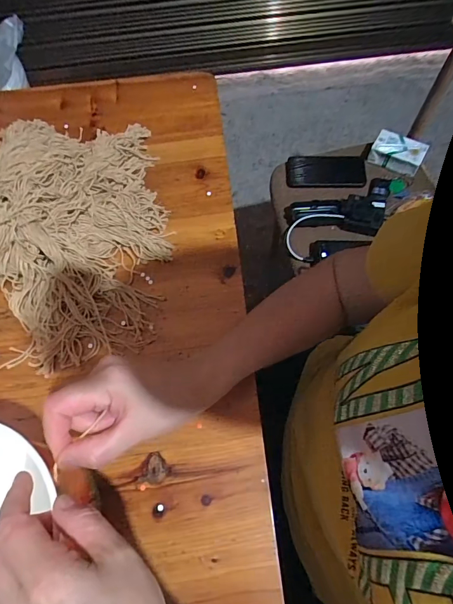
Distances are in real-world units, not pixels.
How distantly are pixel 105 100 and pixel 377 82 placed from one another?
135.6 cm

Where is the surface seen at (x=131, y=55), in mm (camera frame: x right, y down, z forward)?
(-382, -993, 1540)

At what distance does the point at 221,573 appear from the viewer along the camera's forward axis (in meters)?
0.348

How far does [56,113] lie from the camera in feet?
1.787

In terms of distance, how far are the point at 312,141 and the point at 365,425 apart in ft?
4.404

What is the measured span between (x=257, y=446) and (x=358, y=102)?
4.848 feet

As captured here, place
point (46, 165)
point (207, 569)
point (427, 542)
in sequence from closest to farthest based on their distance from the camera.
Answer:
1. point (427, 542)
2. point (207, 569)
3. point (46, 165)

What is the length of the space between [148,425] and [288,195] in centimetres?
67.5

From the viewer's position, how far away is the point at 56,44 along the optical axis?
4.634 feet

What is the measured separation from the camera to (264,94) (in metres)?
1.497

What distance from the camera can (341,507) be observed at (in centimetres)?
33.8

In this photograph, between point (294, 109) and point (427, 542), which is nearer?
point (427, 542)

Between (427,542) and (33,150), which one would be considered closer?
(427,542)

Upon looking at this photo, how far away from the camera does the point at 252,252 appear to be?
122.4cm

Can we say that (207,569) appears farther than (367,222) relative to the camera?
No

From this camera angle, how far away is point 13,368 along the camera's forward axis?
0.415m

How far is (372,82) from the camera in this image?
4.950 ft

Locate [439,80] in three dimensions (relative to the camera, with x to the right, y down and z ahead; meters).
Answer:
(0.417, -0.433, 0.749)

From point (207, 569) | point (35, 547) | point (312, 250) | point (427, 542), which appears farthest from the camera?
point (312, 250)

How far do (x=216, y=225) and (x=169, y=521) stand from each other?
1.070 ft

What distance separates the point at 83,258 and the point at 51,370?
13.0 cm

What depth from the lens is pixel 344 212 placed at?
79.5 centimetres

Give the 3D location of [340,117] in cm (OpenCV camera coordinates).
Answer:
(42.8, -69.3, 143.6)
